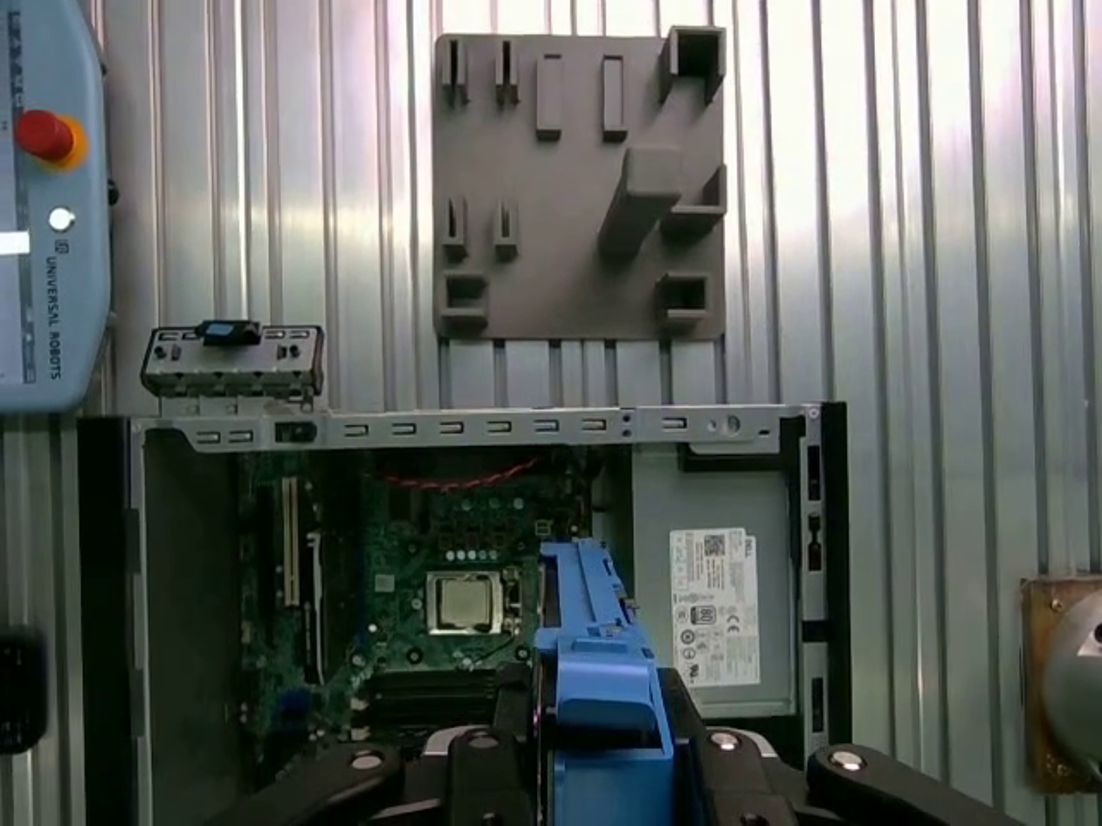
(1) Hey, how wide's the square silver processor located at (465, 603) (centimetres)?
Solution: That'd be about 5.2 cm.
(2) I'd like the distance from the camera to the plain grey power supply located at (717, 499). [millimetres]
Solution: About 334 mm.
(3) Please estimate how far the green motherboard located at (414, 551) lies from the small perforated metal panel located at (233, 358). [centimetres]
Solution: My estimate is 18.2 cm.
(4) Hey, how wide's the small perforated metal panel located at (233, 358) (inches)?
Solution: Best guess: 1.6 in.
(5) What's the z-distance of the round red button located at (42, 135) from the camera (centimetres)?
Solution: Looks like 42.0 cm.
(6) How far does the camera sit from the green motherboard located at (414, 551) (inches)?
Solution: Close to 18.4 in.
